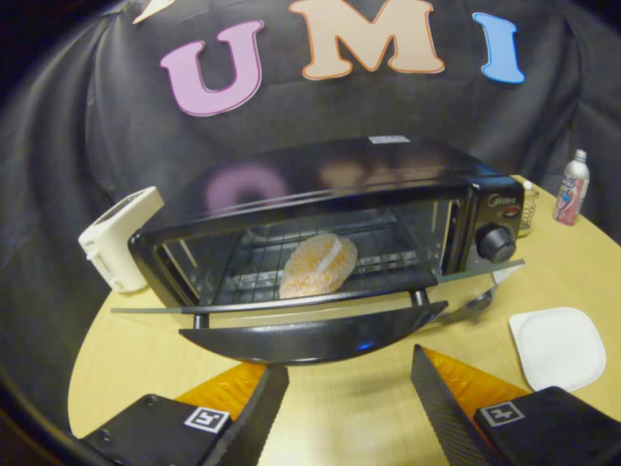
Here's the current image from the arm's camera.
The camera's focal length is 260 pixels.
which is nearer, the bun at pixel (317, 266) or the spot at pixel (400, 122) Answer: bun at pixel (317, 266)
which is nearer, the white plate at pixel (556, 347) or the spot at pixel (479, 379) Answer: spot at pixel (479, 379)
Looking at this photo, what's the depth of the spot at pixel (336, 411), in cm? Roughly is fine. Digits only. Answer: 19
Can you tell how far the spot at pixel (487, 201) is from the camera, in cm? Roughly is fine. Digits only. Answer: 16
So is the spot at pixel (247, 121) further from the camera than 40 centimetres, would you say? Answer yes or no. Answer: yes
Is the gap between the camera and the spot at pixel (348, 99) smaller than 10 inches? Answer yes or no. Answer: no
